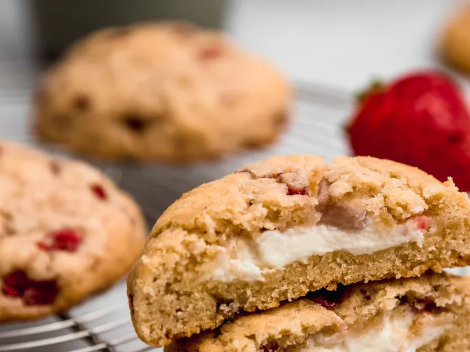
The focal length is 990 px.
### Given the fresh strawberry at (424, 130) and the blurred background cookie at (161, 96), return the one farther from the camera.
blurred background cookie

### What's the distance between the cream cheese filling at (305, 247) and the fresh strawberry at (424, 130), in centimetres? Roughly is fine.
7

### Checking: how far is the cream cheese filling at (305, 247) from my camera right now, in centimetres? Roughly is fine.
20

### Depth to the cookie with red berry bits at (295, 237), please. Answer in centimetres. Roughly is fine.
20

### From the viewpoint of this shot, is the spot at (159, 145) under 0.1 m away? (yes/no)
no

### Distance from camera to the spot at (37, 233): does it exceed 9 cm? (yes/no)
yes

